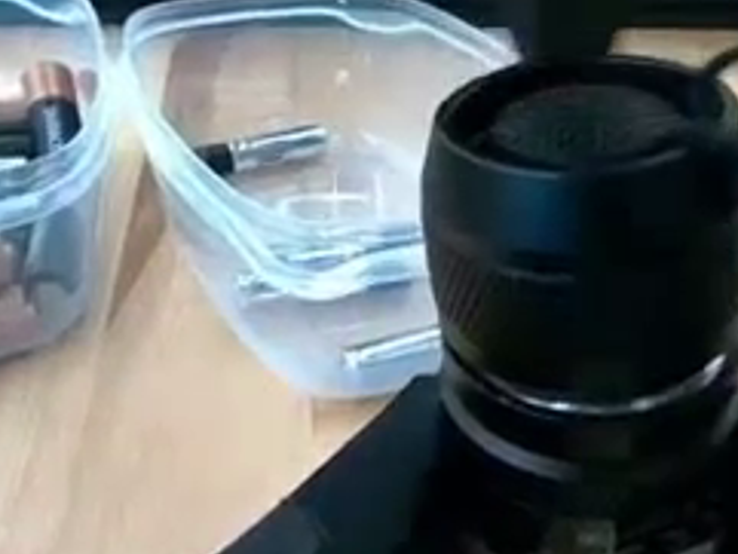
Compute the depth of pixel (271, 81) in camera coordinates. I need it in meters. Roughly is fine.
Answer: Approx. 0.34 m.
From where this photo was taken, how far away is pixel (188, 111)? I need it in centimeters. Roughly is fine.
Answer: Approx. 32 cm.
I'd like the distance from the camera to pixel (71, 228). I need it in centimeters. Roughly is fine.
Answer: Approx. 22 cm.
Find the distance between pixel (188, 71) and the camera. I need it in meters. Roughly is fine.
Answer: Approx. 0.35 m.
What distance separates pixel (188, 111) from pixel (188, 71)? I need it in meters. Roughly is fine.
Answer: Approx. 0.03 m.
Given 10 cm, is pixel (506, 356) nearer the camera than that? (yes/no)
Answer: Yes.
